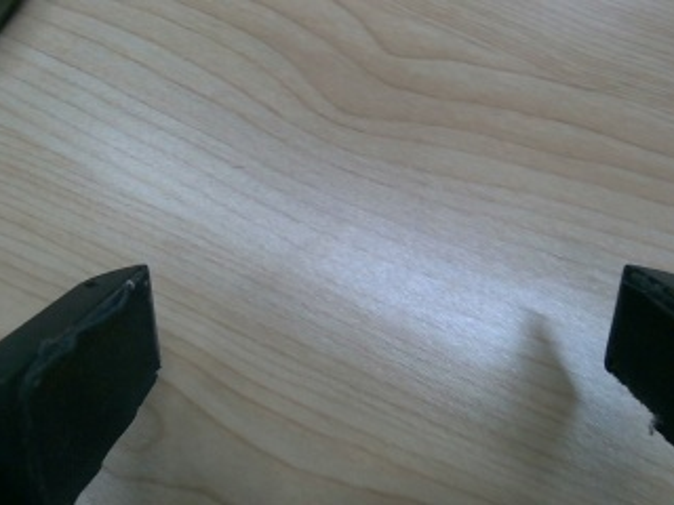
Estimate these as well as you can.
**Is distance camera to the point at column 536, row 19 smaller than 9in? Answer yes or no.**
yes

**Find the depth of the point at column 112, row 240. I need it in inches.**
4.7

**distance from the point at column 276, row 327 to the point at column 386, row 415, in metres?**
0.033

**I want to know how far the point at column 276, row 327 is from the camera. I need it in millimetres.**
111

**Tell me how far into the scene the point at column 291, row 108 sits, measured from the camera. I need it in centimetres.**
13.0

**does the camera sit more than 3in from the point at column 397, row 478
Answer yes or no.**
yes

